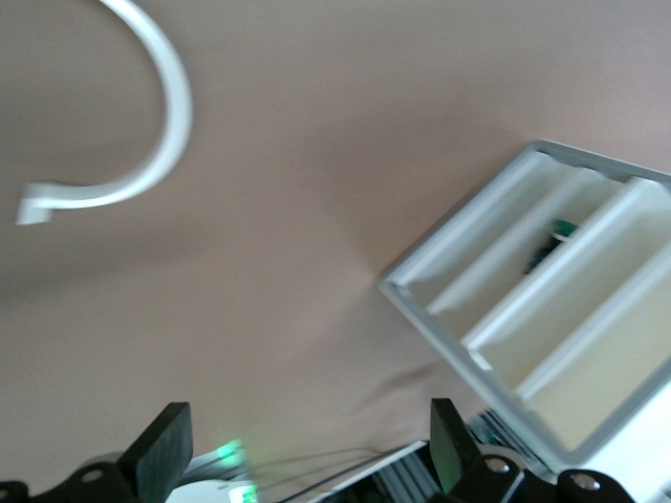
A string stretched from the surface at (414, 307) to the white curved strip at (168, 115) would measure 321 mm.
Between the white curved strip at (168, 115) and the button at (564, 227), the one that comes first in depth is the white curved strip.
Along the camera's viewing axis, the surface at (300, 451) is 642 mm out.
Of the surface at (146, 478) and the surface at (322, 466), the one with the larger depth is the surface at (322, 466).
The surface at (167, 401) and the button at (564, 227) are 510 mm apart.
